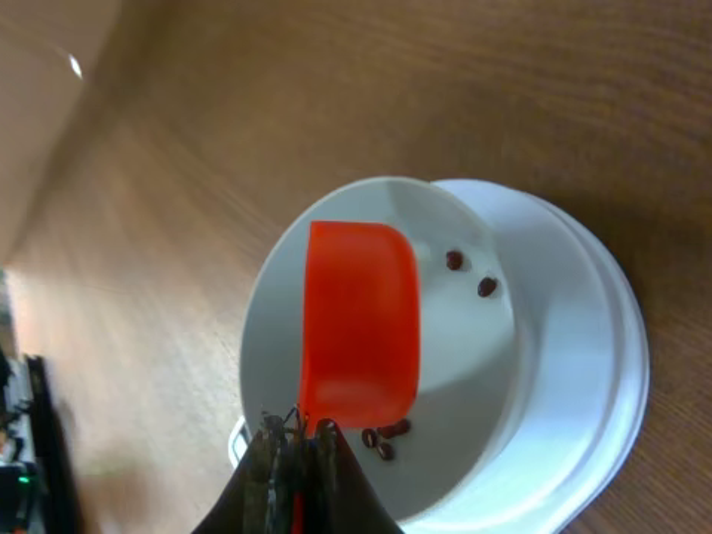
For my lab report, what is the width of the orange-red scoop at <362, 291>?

2.6cm

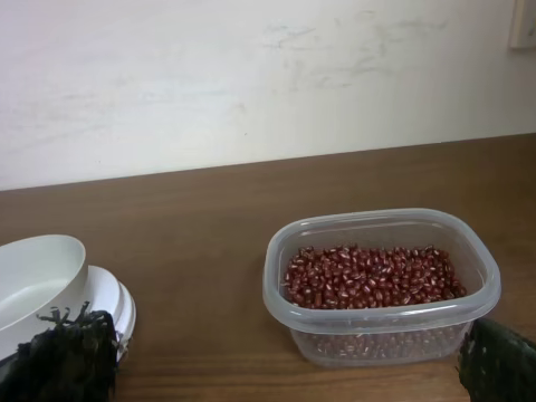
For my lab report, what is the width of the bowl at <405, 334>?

15.5cm

